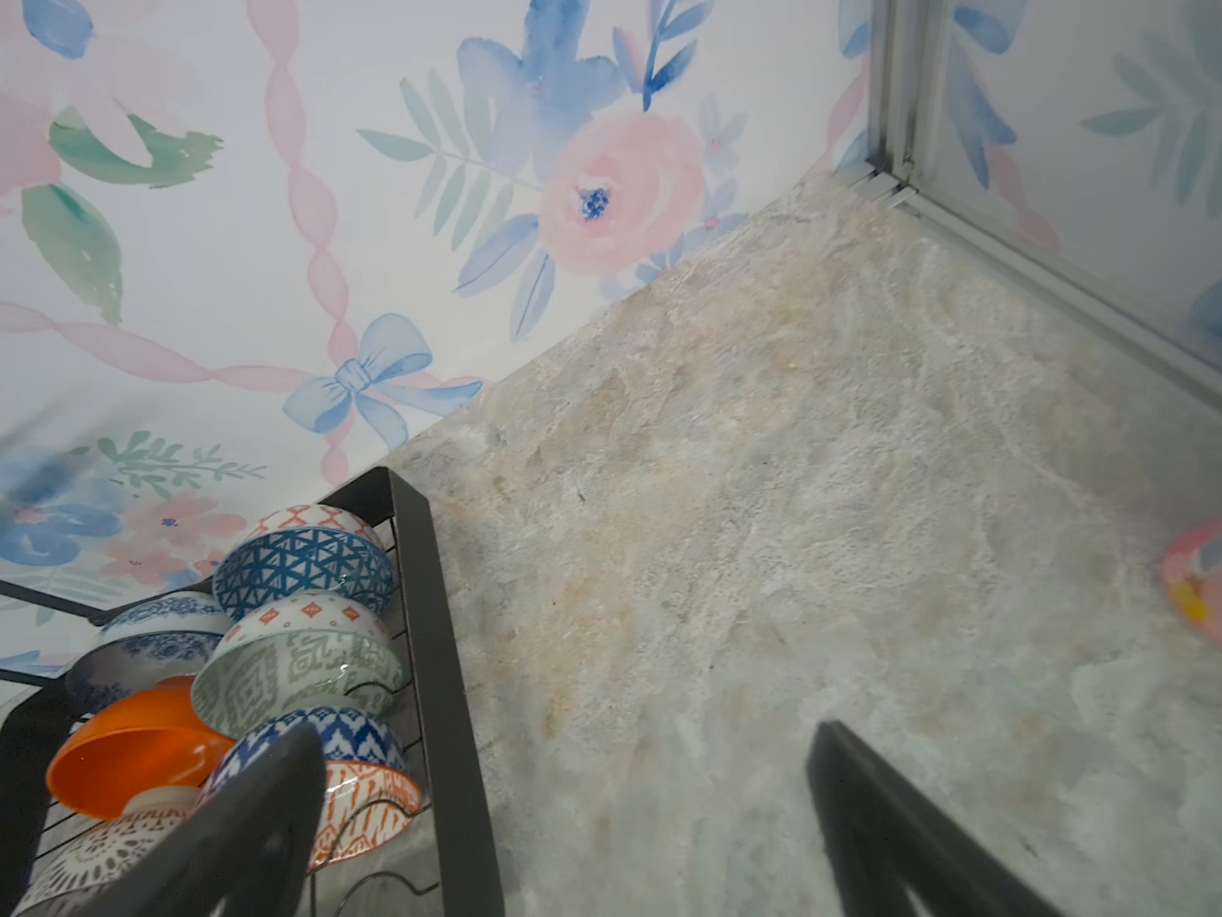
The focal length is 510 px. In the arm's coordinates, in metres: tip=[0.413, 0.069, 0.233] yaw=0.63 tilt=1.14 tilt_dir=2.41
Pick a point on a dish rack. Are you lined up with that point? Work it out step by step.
Dish rack: pixel (450, 886)
Where the gripper would land if lowered vertically: (744, 815)
Offset right in the image ≈ -0.126 m
Offset up in the image ≈ -0.024 m
Image right, in the arm's axes = (cos(yaw), sin(yaw)) = (cos(0.63), sin(0.63)) = (0.808, 0.589)
Image up, in the arm's axes = (-sin(yaw), cos(yaw)) = (-0.589, 0.808)
Move = offset right × image right + offset up × image up = -0.126 × (0.808, 0.589) + (-0.024) × (-0.589, 0.808) = (-0.088, -0.094) m
Goal = tip + move = (0.413, 0.069) + (-0.088, -0.094) = (0.325, -0.025) m
Length of the move = √((-0.088)² + (-0.094)²) = 0.129 m
Lined up (within 0.02 m)? 0.129 ≥ 0.02, so no
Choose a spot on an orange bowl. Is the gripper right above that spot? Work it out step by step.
Orange bowl: pixel (120, 766)
Where the gripper would land if lowered vertically: (744, 815)
Offset right in the image ≈ -0.397 m
Offset up in the image ≈ 0.037 m
Image right, in the arm's axes = (cos(yaw), sin(yaw)) = (cos(0.63), sin(0.63)) = (0.808, 0.589)
Image up, in the arm's axes = (-sin(yaw), cos(yaw)) = (-0.589, 0.808)
Move = offset right × image right + offset up × image up = -0.397 × (0.808, 0.589) + 0.037 × (-0.589, 0.808) = (-0.343, -0.204) m
Goal = tip + move = (0.413, 0.069) + (-0.343, -0.204) = (0.070, -0.135) m
Length of the move = √((-0.343)² + (-0.204)²) = 0.399 m
Lined up (within 0.02 m)? 0.399 ≥ 0.02, so no
